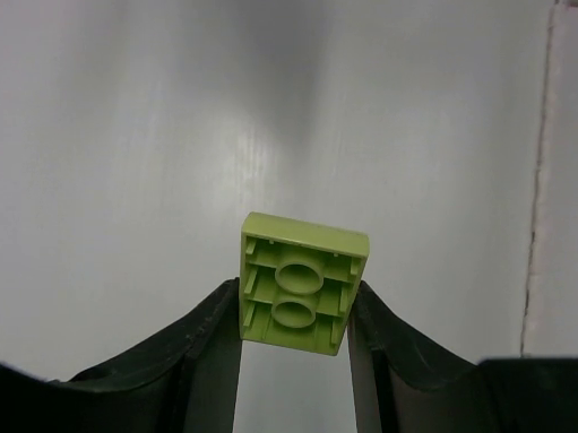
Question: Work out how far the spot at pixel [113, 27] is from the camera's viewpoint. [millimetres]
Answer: 338mm

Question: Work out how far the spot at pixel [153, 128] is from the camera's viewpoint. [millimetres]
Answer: 335mm

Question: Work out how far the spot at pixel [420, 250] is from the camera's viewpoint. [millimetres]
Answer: 337mm

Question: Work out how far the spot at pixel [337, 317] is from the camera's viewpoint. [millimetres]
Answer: 131mm

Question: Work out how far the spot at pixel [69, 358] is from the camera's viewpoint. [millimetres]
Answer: 324mm

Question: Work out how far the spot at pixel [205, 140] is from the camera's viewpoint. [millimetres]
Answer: 336mm

